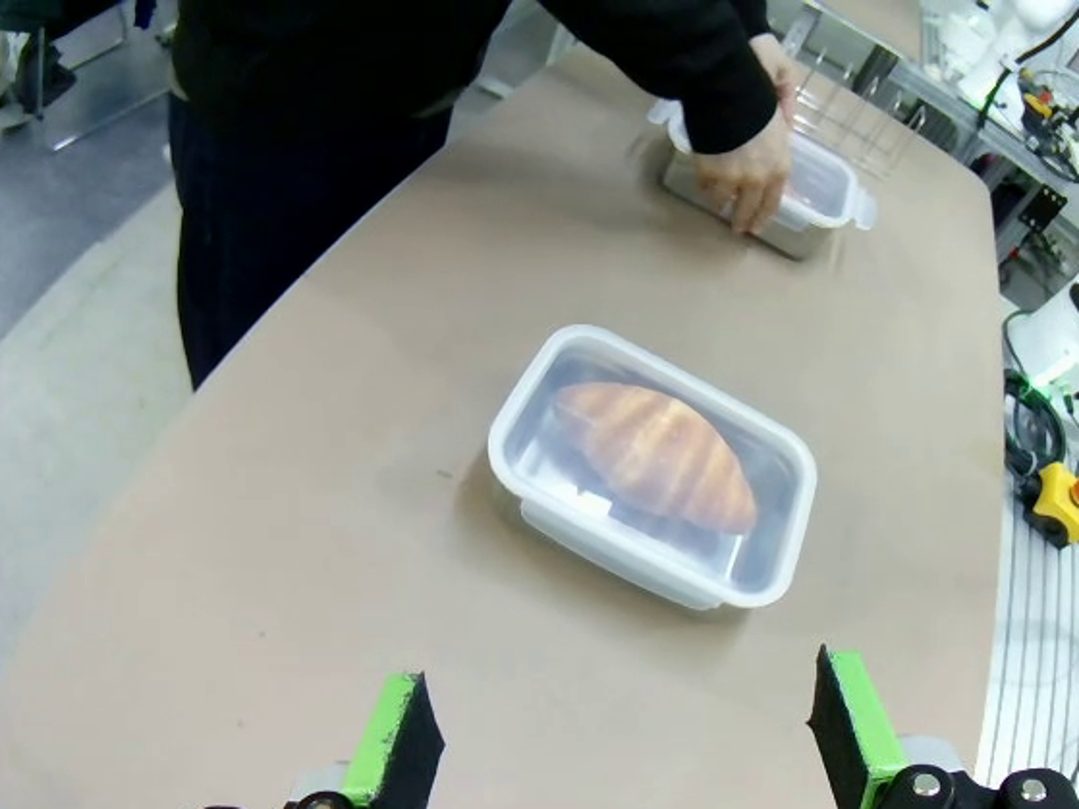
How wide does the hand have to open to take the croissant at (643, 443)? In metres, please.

0.071 m wide.

